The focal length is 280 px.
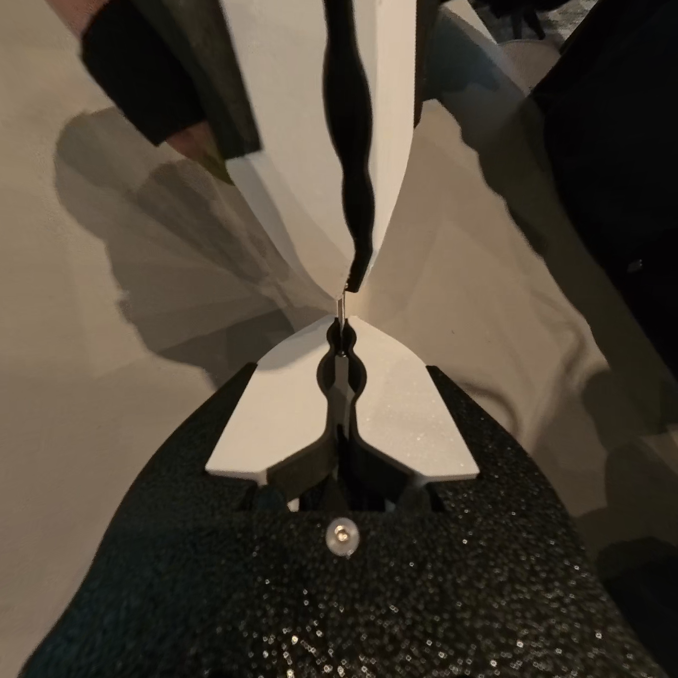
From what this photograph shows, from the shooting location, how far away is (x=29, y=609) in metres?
0.089

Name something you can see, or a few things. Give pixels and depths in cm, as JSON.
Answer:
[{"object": "screw", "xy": [341, 310], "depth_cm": 12.2}]

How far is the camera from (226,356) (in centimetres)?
12.9

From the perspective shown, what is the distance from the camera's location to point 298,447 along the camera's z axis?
0.069m

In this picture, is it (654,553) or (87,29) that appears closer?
(87,29)

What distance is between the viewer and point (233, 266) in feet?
0.462

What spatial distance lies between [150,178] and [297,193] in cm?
11.5

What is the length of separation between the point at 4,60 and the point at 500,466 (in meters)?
0.259

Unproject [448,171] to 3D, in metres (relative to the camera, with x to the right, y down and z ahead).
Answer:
(0.082, -0.125, 0.212)

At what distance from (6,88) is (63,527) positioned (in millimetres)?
190

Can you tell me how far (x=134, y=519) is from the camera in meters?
0.055

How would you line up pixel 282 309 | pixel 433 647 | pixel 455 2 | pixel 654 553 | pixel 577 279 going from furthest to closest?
pixel 455 2
pixel 577 279
pixel 654 553
pixel 282 309
pixel 433 647

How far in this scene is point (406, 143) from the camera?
0.092 metres

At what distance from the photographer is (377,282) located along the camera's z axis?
0.541ft

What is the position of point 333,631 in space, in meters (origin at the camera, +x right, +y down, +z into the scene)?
(-0.001, 0.041, 0.040)

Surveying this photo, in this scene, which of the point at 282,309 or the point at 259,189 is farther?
the point at 282,309

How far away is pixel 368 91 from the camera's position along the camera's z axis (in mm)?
77

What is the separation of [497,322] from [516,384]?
4.1 centimetres
